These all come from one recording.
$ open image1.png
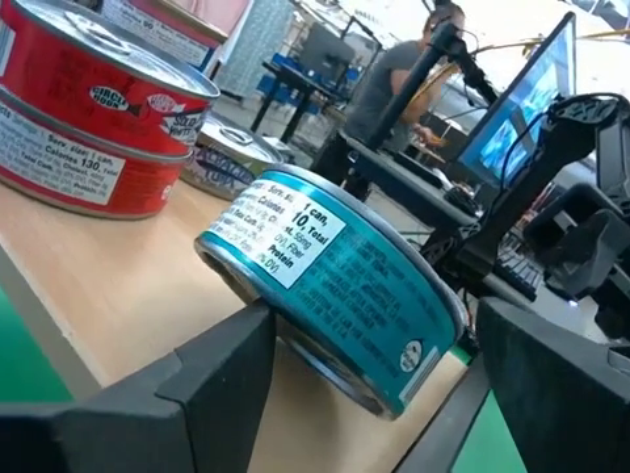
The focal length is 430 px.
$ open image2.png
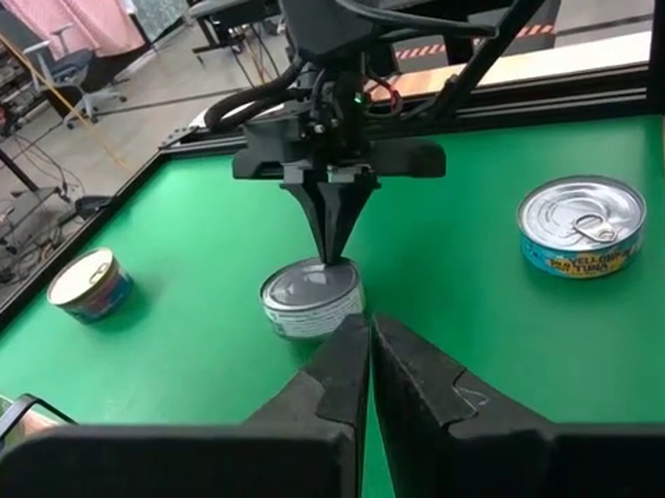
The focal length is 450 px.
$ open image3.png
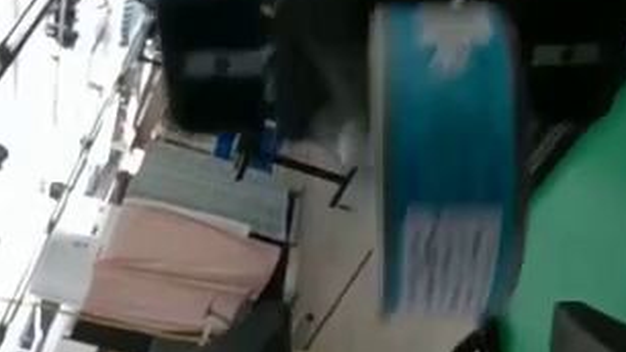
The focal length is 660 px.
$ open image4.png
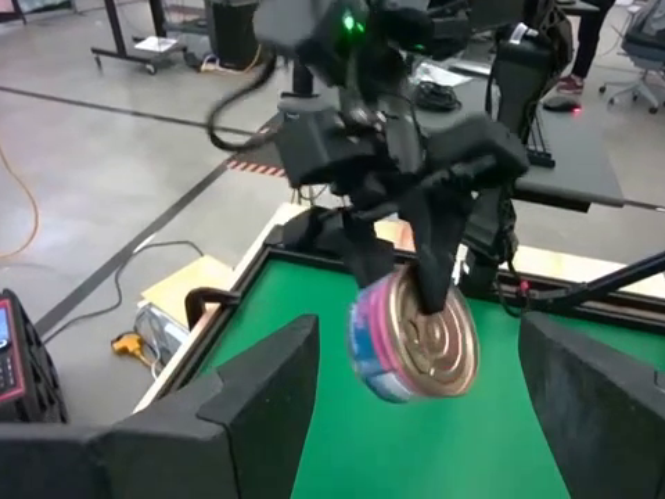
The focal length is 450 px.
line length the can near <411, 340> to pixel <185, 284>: 147 centimeters
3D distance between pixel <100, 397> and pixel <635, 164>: 345 centimeters
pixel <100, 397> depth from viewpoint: 157 centimeters
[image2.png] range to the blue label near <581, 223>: 33 centimeters
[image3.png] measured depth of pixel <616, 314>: 54 centimeters
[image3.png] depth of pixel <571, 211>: 65 centimeters
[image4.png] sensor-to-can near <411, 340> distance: 26 centimeters
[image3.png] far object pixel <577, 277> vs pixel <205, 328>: pixel <205, 328>
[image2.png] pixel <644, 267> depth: 31 centimeters
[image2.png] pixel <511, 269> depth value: 36 centimeters
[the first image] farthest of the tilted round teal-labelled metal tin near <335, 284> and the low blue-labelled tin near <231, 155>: the low blue-labelled tin
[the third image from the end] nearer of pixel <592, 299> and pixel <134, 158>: pixel <592, 299>
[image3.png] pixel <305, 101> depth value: 24 centimeters
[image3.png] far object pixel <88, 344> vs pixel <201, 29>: pixel <88, 344>
